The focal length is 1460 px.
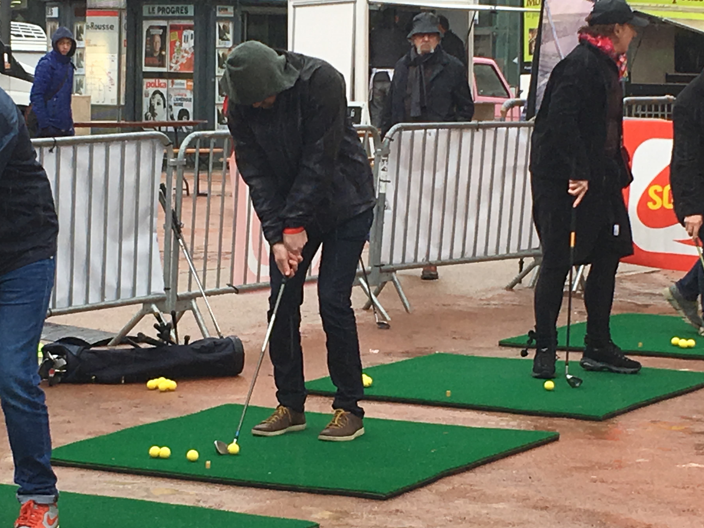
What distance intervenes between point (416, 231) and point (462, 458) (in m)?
4.92

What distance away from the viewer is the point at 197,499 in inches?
234

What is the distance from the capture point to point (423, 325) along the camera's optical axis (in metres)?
10.7

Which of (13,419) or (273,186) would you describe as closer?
(13,419)

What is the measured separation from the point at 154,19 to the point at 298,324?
22.1 m

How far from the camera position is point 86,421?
752 centimetres

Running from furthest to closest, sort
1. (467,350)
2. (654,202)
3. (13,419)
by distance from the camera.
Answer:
1. (654,202)
2. (467,350)
3. (13,419)

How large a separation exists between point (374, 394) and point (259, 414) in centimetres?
84

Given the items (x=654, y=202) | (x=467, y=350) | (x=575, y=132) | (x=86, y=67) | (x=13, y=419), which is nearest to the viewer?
(x=13, y=419)

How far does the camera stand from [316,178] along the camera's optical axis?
6.47 metres

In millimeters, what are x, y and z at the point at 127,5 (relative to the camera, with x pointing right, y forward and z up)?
(-4328, 28143, 4984)

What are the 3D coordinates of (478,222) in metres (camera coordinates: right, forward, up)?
(1.03, 11.91, 0.33)

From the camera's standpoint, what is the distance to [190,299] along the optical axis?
31.6 feet

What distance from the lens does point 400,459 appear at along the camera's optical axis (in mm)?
6556

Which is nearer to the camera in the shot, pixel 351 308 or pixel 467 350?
pixel 351 308

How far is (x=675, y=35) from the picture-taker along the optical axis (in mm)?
27864

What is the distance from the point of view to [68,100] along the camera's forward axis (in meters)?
20.5

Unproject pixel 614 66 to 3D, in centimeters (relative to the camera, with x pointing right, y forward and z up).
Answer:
(147, 823, 111)

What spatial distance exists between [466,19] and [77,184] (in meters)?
15.7

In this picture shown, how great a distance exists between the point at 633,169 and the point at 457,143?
171 cm

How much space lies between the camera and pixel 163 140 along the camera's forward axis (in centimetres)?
928

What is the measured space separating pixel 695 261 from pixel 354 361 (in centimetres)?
571

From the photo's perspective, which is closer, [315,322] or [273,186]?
[273,186]
